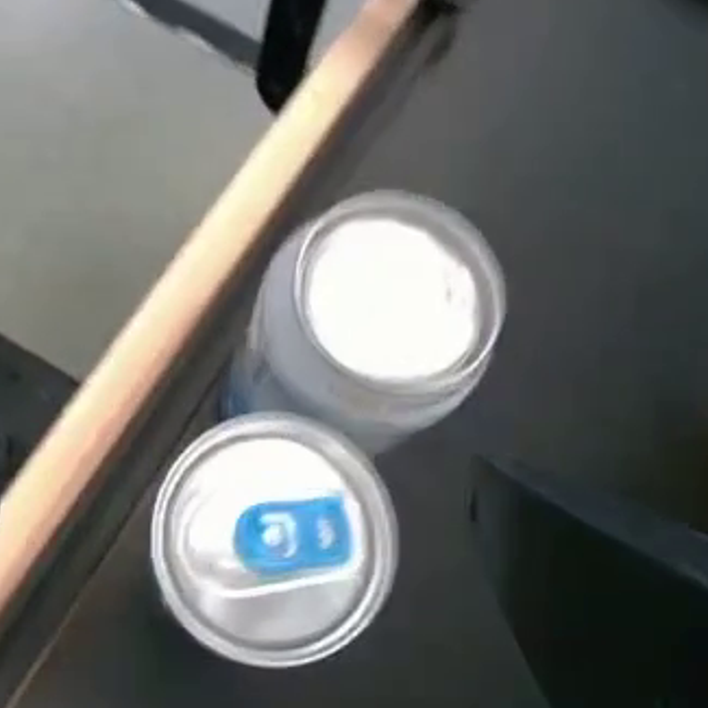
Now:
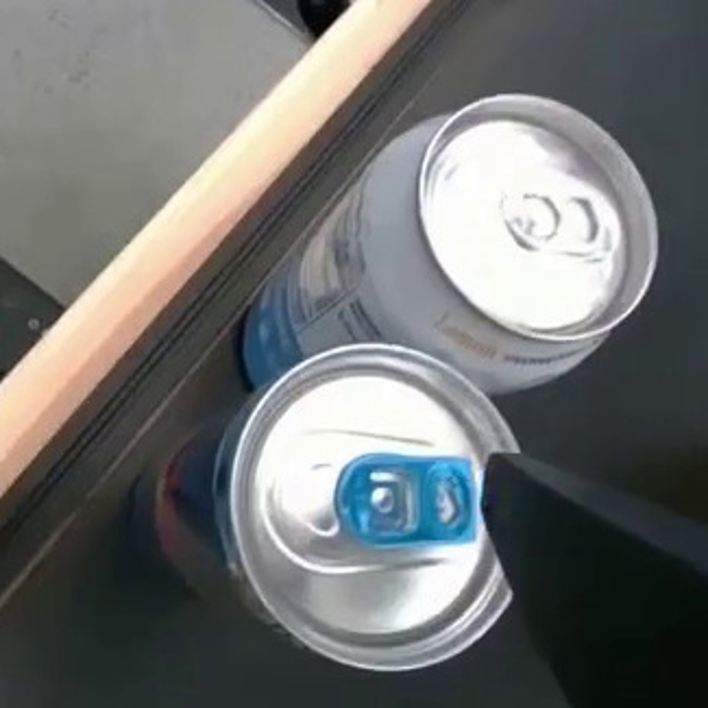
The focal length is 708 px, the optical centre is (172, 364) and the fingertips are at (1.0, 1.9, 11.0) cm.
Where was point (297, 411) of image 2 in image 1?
[204, 474]
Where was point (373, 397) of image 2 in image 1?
[260, 458]
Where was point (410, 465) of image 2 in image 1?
[292, 507]
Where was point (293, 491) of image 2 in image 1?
[202, 537]
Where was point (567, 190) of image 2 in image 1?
[428, 262]
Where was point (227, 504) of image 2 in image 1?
[155, 553]
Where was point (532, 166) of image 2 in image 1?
[392, 251]
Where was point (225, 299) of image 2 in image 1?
[196, 377]
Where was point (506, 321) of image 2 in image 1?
[380, 381]
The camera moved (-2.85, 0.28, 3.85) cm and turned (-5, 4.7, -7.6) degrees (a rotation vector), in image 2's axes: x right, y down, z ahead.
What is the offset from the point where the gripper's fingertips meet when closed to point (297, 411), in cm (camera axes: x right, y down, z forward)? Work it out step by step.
Same point in image 1: (204, 474)
Lens distortion: small
Corrected for the turn = (204, 474) rotated by (5, -4.7, 7.6) degrees = (135, 411)
Parallax in x = 135 - 297 = -162 px
Pixels from centre = 135 - 172 = -37 px
Depth = (focal length * move right - pixels from centre * move ahead) / parallax = (708 * (-2.85) - (-37) * 3.85) / (-162) = (-2017.8 - (-142.45)) / (-162) = -1875.35 / (-162) = 11.6 cm
Right of the camera = (x - centre x) * depth / focal length = (297 - 172) * 11.6 / 708 = 2.0 cm
Down from the camera = (y - centre y) * depth / focal length = (411 - 364) * 11.6 / 708 = 0.8 cm
From the fingertips = (right, down, depth) - fingertips = (2.0, 0.8, 11.6) - (1.0, 1.9, 11.0) = (1.0, -1.1, 0.6) cm
Between the fingers? maybe
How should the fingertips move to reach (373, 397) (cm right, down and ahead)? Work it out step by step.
Same point in image 1: (260, 458)
Lens distortion: small
Corrected for the turn = (260, 458) rotated by (5, -4.7, 7.6) degrees = (192, 402)
Parallax in x = 192 - 373 = -181 px
Pixels from centre = 192 - 172 = 20 px
Depth = (focal length * move right - pixels from centre * move ahead) / parallax = (708 * (-2.85) - 20 * 3.85) / (-181) = (-2017.8 - 77) / (-181) = -2094.8 / (-181) = 11.6 cm
Right of the camera = (x - centre x) * depth / focal length = (373 - 172) * 11.6 / 708 = 3.3 cm
Down from the camera = (y - centre y) * depth / focal length = (397 - 364) * 11.6 / 708 = 0.5 cm
From the fingertips = (right, down, depth) - fingertips = (3.3, 0.5, 11.6) - (1.0, 1.9, 11.0) = (2.3, -1.4, 0.6) cm
Between the fingers? maybe
